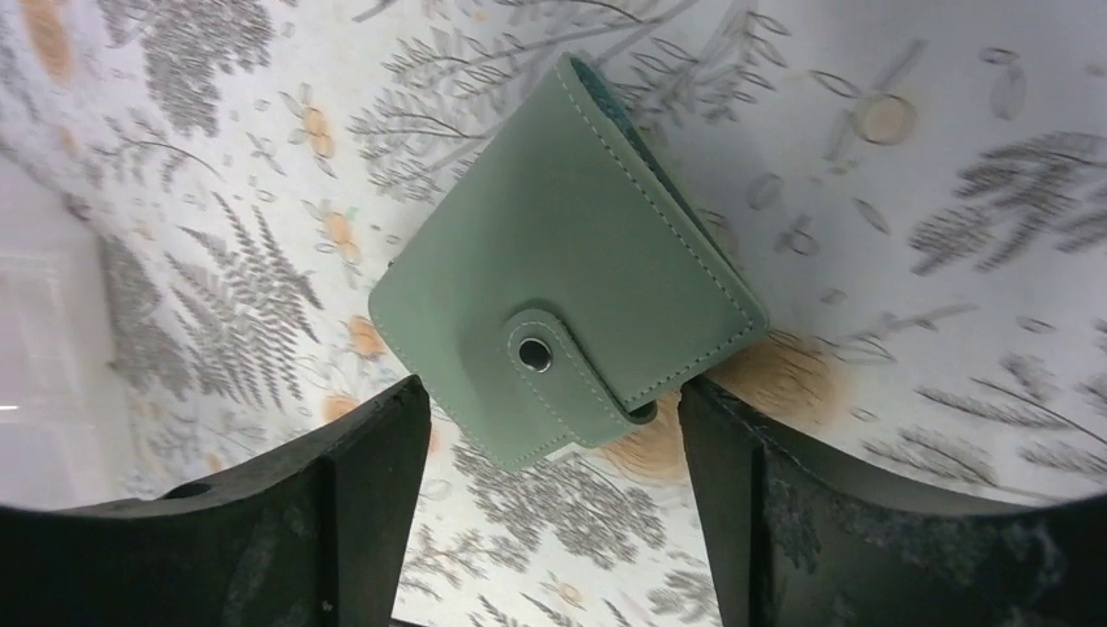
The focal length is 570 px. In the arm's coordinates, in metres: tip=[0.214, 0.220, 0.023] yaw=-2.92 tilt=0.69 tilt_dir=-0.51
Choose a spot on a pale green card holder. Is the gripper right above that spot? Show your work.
Pale green card holder: at (561, 274)
Going straight down, the gripper lands at: (555, 389)
Error right in the picture ~ 0.005 m
Error up in the picture ~ 0.034 m
Picture right, in the arm's axes = (cos(yaw), sin(yaw)) = (cos(-2.92), sin(-2.92)) = (-0.976, -0.220)
Picture up, in the arm's axes = (-sin(yaw), cos(yaw)) = (0.220, -0.976)
Move = error right * picture right + error up * picture up = 0.005 * (-0.976, -0.220) + 0.034 * (0.220, -0.976) = (0.003, -0.034) m
Target = tip + move = (0.214, 0.220) + (0.003, -0.034) = (0.217, 0.186) m
Length of the move = sqrt(0.003**2 + (-0.034)**2) = 0.034 m
Lined up (within 0.02 m)? 0.034 >= 0.02, so no
